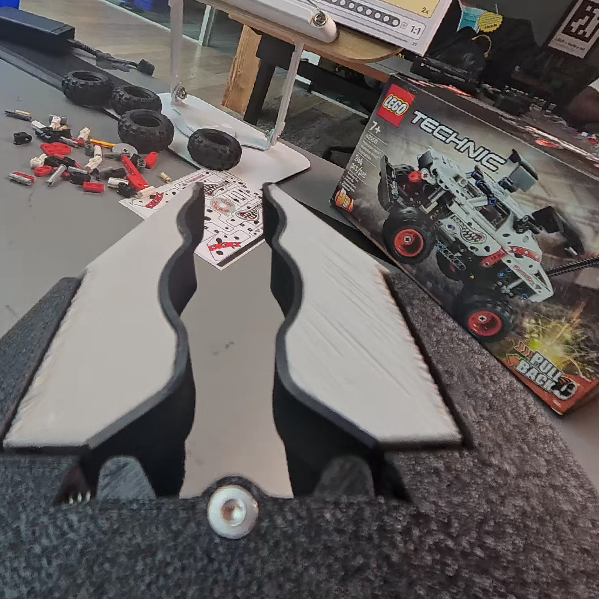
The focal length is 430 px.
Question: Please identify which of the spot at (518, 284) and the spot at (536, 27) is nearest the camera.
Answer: The spot at (518, 284).

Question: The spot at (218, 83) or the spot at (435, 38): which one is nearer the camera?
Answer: The spot at (435, 38).

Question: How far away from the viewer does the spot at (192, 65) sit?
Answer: 3.09 metres.

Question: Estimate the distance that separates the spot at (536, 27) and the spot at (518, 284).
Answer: 3.52 metres.

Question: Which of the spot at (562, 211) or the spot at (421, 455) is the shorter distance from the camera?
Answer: The spot at (421, 455).

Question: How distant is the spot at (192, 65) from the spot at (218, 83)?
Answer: 0.37 metres.

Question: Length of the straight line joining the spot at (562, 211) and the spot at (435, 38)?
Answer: 2.44 metres.

